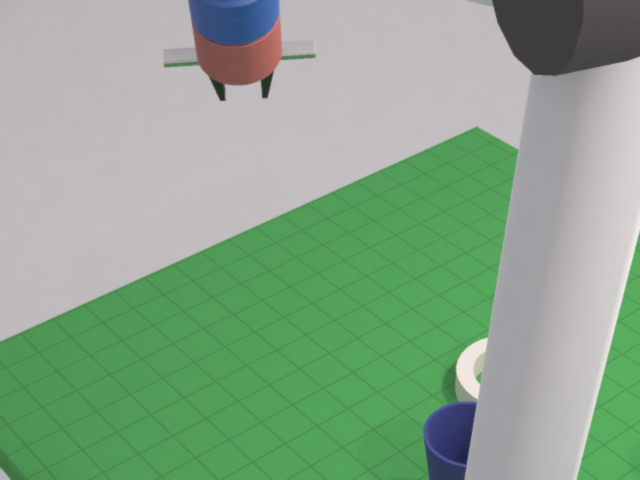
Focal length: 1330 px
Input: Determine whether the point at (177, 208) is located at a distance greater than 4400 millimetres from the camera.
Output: No.
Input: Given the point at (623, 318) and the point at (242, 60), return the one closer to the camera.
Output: The point at (242, 60).
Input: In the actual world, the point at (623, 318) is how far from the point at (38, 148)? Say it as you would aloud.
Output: Two thousand two hundred forty-one millimetres.
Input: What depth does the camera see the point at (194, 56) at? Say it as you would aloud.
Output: One thousand forty millimetres.
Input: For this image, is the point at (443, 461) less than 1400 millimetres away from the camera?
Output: Yes.
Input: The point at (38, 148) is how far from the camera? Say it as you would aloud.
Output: Three thousand three hundred eighteen millimetres.
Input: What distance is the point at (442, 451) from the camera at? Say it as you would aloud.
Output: One thousand one hundred twenty millimetres.
